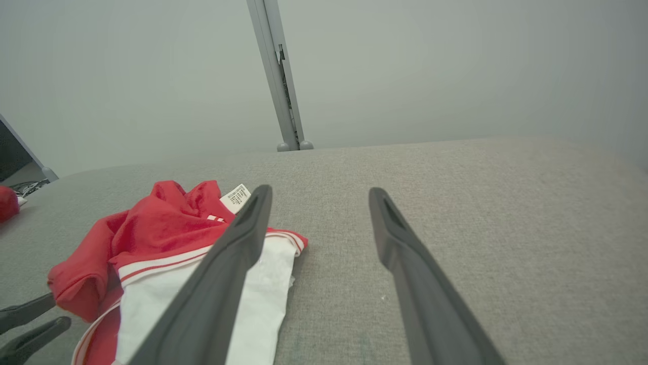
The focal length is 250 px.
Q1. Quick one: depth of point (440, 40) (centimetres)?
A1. 53.2 centimetres

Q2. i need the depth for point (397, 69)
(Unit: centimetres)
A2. 57.9 centimetres

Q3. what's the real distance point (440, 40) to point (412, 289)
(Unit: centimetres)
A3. 61.7 centimetres

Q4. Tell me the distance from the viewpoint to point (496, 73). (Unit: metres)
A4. 0.551 metres

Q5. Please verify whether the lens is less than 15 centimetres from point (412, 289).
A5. Yes

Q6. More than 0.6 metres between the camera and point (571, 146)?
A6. No

